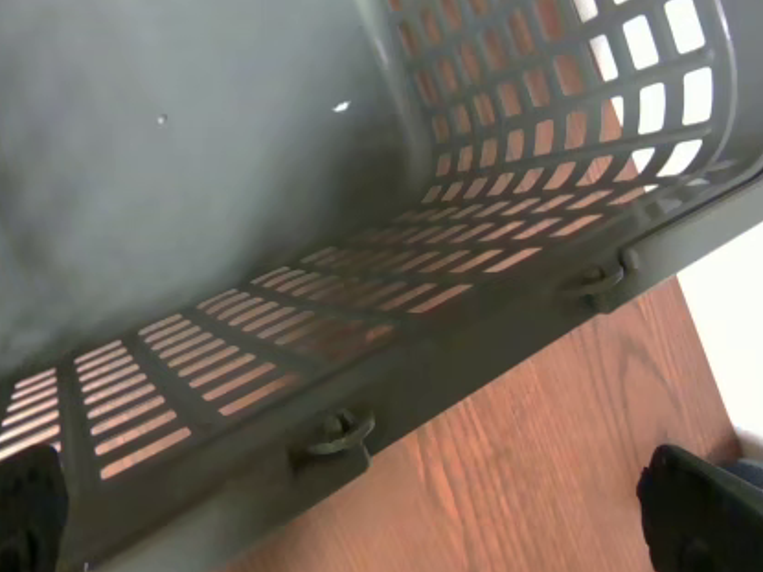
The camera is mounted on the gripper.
Q1. In this picture, the basket near (528, 140) is left of the gripper or right? Return JSON.
A1. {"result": "right"}

